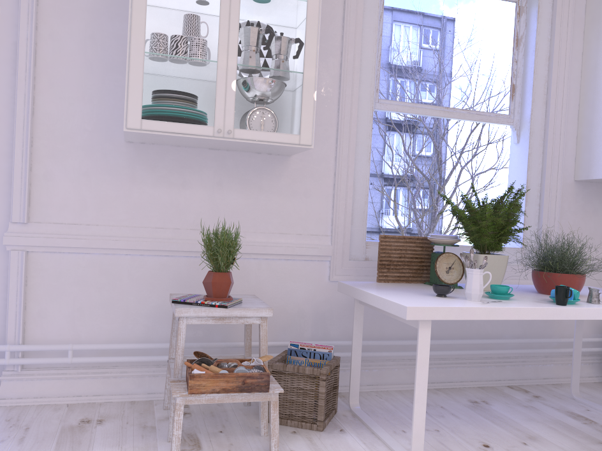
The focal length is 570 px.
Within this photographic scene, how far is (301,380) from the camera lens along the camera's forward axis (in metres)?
2.46

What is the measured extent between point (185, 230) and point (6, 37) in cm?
119

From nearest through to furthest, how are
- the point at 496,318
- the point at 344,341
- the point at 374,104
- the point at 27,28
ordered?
the point at 496,318 → the point at 27,28 → the point at 344,341 → the point at 374,104

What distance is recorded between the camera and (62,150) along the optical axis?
8.67 ft

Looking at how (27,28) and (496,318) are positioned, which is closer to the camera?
(496,318)

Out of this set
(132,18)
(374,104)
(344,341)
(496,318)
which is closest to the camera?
(496,318)

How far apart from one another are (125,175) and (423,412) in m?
1.72

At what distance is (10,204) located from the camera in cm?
263

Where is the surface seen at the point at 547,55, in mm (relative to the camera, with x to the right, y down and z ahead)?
(1488, -1025, 3408)

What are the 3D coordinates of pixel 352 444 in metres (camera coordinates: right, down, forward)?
(0.21, 0.90, 2.30)

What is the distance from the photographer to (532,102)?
339cm

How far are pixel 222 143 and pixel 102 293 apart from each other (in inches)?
36.4

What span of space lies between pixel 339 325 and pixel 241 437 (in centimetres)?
92

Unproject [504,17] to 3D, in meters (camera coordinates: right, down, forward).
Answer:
(1.24, -1.27, 3.44)

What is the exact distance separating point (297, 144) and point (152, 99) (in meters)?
0.65

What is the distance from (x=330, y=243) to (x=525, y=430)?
1.30 metres

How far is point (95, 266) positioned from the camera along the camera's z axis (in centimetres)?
270

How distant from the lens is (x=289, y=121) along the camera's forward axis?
8.30ft

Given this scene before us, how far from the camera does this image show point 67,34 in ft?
8.64

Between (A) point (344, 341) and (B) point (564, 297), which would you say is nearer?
(B) point (564, 297)

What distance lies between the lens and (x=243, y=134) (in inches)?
97.5

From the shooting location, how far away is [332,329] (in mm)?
3042

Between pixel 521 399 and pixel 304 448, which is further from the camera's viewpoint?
pixel 521 399
